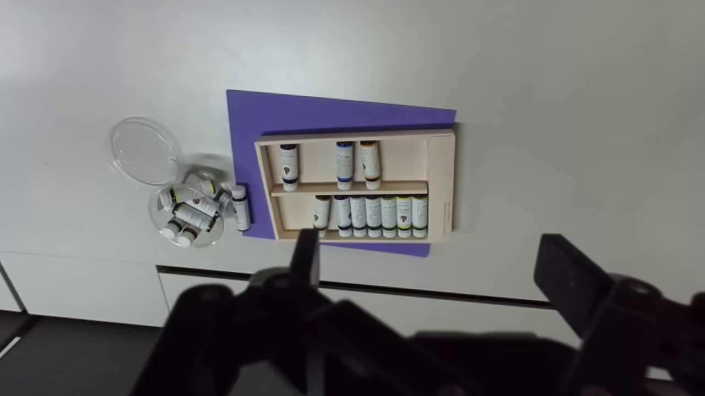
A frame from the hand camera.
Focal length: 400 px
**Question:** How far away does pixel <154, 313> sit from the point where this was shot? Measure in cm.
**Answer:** ~84.9 cm

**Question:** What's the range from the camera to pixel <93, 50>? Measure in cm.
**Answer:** ~57.2 cm

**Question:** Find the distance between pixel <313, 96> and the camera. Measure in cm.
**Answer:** ~57.3 cm

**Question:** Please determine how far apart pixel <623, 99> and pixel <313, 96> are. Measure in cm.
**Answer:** ~41.7 cm

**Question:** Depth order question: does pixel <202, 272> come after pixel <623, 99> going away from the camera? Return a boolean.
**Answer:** true

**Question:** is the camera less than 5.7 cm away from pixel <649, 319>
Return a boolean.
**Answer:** false

